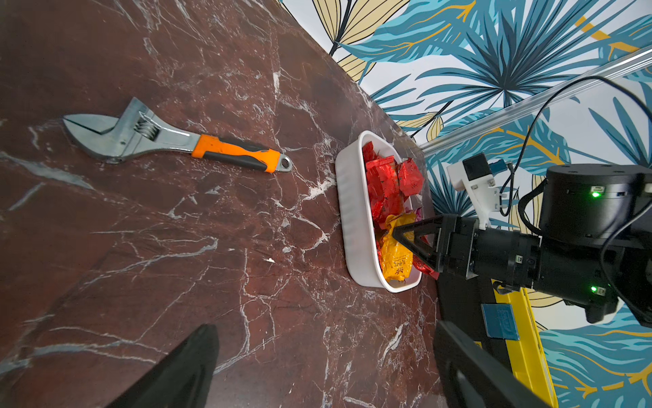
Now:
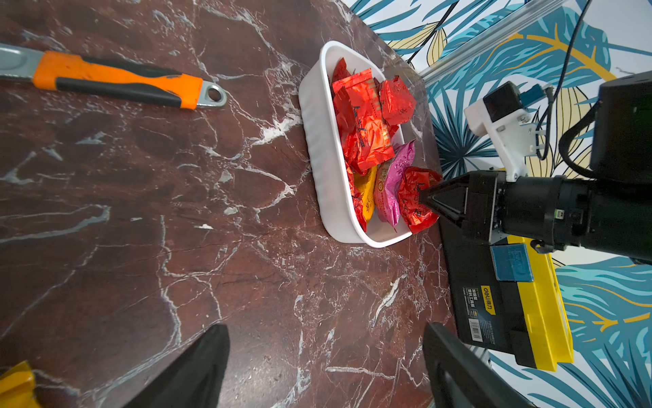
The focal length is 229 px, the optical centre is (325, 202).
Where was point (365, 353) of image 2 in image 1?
[374, 391]
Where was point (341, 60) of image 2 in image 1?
[369, 142]
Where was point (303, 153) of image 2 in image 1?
[335, 208]
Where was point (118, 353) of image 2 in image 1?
hidden
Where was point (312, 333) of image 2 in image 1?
[335, 362]
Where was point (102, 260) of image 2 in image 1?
[210, 278]
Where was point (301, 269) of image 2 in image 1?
[329, 303]
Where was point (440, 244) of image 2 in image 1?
[437, 298]
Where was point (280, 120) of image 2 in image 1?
[322, 182]
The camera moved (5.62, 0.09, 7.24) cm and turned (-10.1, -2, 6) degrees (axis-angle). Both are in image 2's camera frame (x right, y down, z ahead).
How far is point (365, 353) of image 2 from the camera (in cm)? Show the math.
Same point in image 1: (374, 391)
Lens distortion: small, but non-square pixels can throw off triangulation
Depth by eye ≈ 30.8 cm
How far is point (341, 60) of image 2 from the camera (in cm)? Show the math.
Same point in image 1: (369, 142)
Lens distortion: small, but non-square pixels can throw off triangulation
Depth by eye ≈ 30.4 cm
